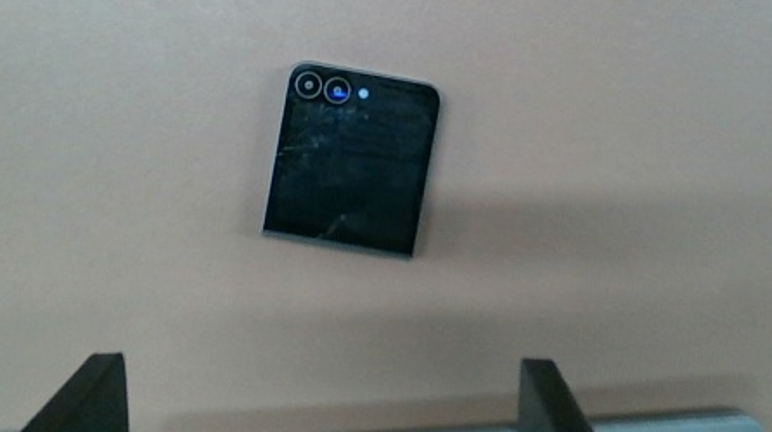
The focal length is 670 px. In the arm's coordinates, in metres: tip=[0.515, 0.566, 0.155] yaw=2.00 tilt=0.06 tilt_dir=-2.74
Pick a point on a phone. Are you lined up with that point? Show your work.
Phone: at (352, 165)
Where the gripper would land: (346, 243)
Gap right in the image ≈ 0.004 m
Gap up in the image ≈ 0.037 m
Image right, in the arm's axes = (cos(yaw), sin(yaw)) = (cos(2.00), sin(2.00)) = (-0.416, 0.909)
Image up, in the arm's axes = (-sin(yaw), cos(yaw)) = (-0.909, -0.416)
Move = gap right × image right + gap up × image up = 0.004 × (-0.416, 0.909) + 0.037 × (-0.909, -0.416) = (-0.035, -0.012) m
New position = tip + move = (0.515, 0.566) + (-0.035, -0.012) = (0.480, 0.554) m
Length of the move = √((-0.035)² + (-0.012)²) = 0.037 m
Lined up (within 0.02 m)? 0.037 ≥ 0.02, so no
